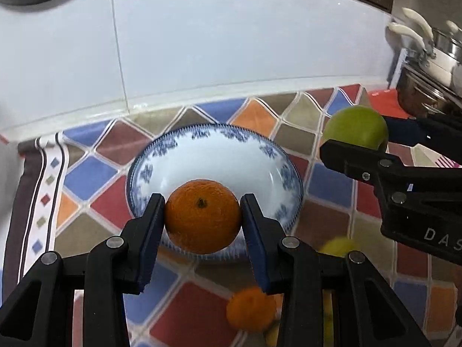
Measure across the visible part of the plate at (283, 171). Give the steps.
Real size ≈ 22.3 cm
Edges: (131, 165), (302, 183)
Apparent size = √((302 − 131)² + (183 − 165)²) = 172 px
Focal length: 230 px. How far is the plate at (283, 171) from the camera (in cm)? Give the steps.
Distance from the camera = focal length × real size ÷ apparent size = 230 × 22.3 ÷ 172 = 29.8 cm
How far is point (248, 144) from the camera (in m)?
0.33
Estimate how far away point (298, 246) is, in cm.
7.0
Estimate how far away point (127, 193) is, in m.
0.25
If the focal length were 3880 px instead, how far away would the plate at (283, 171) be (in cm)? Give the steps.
Distance from the camera = focal length × real size ÷ apparent size = 3880 × 22.3 ÷ 172 = 503.0 cm
